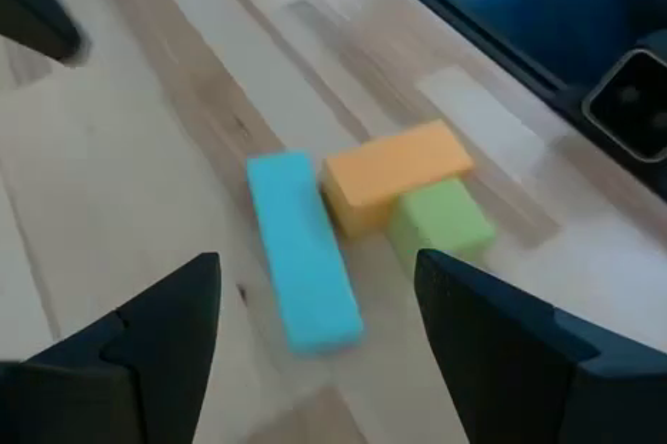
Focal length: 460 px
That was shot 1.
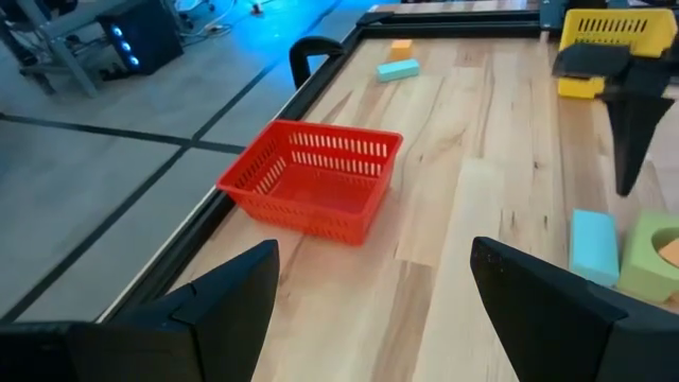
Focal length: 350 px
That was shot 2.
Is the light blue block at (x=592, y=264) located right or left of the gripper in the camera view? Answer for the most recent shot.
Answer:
Right
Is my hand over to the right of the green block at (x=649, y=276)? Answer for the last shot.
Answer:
No
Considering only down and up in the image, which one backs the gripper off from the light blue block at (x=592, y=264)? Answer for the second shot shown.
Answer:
Up
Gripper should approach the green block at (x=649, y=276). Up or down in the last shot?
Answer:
Down
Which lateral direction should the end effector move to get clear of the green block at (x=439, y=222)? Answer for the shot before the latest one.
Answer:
Left
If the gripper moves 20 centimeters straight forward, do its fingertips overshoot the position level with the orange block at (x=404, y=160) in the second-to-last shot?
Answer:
Yes
